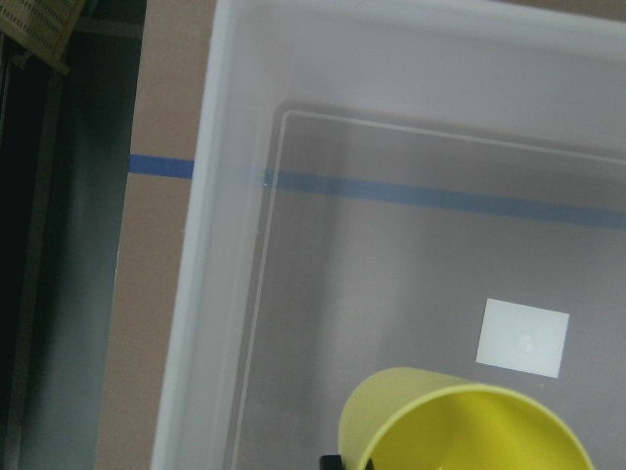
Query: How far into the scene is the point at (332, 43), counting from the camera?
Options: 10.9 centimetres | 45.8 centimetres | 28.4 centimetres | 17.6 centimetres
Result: 17.6 centimetres
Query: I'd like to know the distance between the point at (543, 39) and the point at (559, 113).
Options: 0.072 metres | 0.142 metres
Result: 0.072 metres
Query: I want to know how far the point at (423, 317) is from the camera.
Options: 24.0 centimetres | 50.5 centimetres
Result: 24.0 centimetres
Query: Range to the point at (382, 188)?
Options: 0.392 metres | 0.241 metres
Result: 0.241 metres
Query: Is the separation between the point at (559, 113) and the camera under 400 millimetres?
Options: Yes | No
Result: Yes
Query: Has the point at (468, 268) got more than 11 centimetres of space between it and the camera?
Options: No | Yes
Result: Yes
